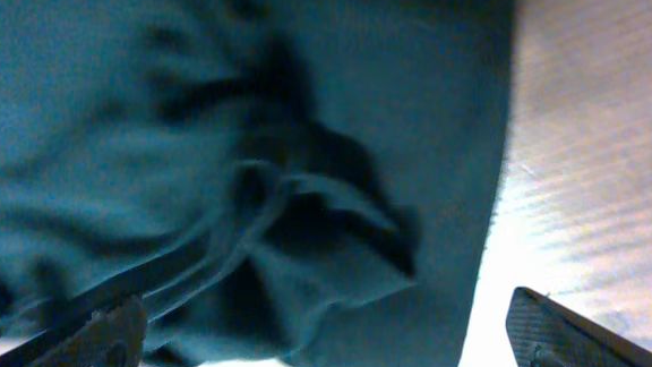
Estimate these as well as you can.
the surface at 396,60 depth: 4.8 in
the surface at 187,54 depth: 5.1 in
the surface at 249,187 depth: 5.8 in
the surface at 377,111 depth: 5.2 in
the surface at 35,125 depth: 5.9 in
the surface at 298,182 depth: 5.7 in
